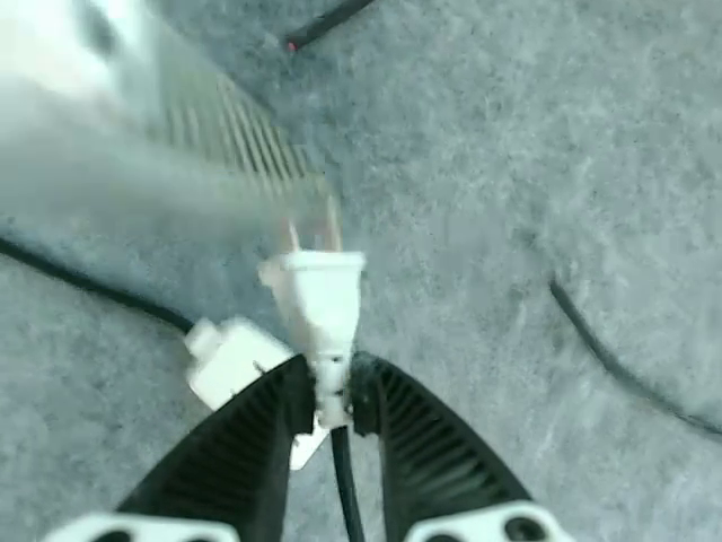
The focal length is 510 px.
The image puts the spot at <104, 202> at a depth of 18.3 centimeters.
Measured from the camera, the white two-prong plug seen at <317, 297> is 12.4 centimeters away.
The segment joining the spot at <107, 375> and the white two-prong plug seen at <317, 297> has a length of 10.3 centimeters.
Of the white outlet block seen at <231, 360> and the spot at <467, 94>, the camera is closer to the white outlet block seen at <231, 360>.
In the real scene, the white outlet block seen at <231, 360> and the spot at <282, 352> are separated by 1.7 centimeters, point to point.
